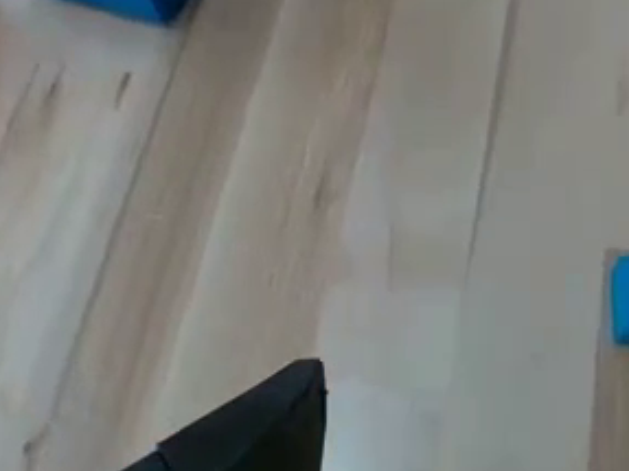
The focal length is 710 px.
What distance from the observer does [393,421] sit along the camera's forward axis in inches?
8.23

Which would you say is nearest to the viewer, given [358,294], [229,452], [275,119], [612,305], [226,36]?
[229,452]

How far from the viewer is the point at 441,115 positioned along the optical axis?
0.25m

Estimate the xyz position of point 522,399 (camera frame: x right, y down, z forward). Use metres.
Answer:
(0.062, 0.049, 0.204)

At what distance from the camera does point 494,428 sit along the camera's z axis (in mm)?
202

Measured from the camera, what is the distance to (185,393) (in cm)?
22.5

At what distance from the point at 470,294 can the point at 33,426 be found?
14.0 cm

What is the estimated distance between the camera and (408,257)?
231 millimetres

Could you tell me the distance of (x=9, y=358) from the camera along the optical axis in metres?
0.24

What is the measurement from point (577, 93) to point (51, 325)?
0.642 ft

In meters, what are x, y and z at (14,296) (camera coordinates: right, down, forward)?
(-0.097, 0.021, 0.251)

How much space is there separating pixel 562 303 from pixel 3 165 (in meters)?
0.20

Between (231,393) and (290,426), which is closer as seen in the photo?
(290,426)

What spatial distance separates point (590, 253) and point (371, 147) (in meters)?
0.08

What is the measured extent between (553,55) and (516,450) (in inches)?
5.69

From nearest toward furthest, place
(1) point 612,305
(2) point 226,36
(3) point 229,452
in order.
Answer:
(3) point 229,452 < (1) point 612,305 < (2) point 226,36

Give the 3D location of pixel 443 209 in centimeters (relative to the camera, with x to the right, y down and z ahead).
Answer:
(4.4, -0.9, 23.6)

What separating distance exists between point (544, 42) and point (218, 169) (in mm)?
129

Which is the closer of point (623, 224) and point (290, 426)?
point (290, 426)

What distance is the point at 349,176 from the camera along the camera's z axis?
248mm

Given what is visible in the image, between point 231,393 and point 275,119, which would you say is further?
point 275,119

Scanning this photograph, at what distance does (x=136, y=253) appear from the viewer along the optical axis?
25.0 centimetres

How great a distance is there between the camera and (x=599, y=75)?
24.9 centimetres
